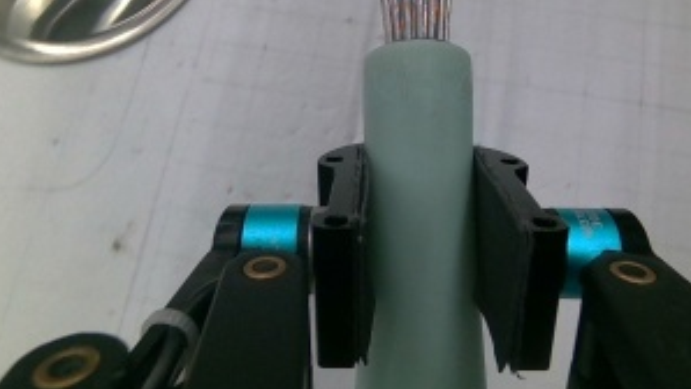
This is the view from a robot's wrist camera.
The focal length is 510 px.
### Tell me the distance between the camera and the pale green handle.
0.090 metres

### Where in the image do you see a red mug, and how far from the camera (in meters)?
This image doesn't seem to have a red mug in it.

### How far does pixel (47, 63) lie from the point of view of this shot?
0.240 metres

